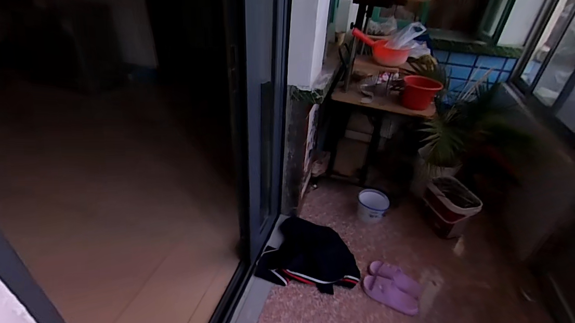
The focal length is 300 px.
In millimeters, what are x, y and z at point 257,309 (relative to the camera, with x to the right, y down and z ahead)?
(-144, 702, 1403)

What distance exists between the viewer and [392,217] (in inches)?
78.67

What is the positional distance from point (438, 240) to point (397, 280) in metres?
0.40

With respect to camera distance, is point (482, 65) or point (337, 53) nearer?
point (337, 53)

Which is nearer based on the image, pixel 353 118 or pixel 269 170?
pixel 269 170

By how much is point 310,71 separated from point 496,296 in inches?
54.92

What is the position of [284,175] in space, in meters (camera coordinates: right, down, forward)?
(-0.020, 0.081, 1.736)

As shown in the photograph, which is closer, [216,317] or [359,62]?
[216,317]

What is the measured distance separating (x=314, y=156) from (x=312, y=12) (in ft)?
3.48

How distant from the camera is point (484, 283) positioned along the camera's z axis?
1474 millimetres

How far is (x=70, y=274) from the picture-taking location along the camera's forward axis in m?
1.39

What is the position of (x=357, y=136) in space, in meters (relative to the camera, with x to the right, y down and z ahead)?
(0.596, -0.213, 2.508)

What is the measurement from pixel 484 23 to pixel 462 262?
5.819 ft

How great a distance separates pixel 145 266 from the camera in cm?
155.9

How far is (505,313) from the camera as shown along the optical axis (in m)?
1.38

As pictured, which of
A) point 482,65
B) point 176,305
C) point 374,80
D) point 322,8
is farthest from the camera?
point 482,65

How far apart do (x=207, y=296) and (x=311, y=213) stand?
0.78 m

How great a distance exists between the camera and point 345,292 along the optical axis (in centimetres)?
149.3

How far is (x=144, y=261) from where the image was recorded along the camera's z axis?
1.58 meters

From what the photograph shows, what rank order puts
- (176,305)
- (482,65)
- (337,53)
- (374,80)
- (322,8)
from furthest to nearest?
1. (482,65)
2. (337,53)
3. (374,80)
4. (176,305)
5. (322,8)

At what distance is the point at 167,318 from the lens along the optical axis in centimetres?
139.0

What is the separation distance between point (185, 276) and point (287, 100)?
3.431 ft

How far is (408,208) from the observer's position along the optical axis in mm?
1920
